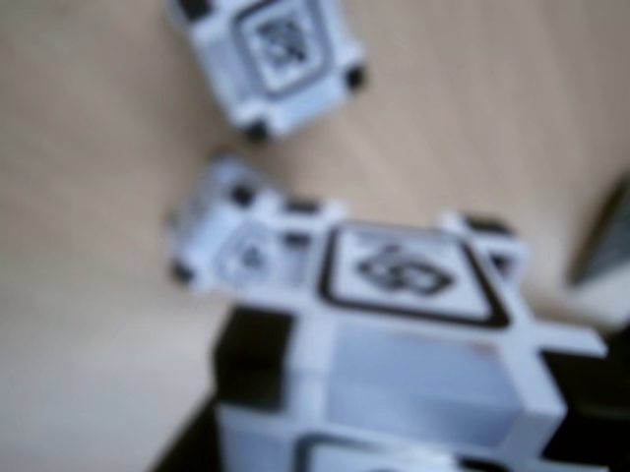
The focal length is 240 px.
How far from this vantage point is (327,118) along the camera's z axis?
16.0 cm

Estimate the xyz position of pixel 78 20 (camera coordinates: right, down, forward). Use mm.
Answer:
(-196, -184, 198)

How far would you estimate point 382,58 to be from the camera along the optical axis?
0.141 meters

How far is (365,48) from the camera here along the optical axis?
0.141m

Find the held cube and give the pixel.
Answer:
(413, 325)

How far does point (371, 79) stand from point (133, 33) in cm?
19.0

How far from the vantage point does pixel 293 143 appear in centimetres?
17.3

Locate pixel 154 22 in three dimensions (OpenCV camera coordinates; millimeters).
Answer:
(-114, -158, 176)

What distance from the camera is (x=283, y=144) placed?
17.6 cm

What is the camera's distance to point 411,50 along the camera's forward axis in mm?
135

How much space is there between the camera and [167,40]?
0.583 feet

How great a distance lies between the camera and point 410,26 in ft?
0.432
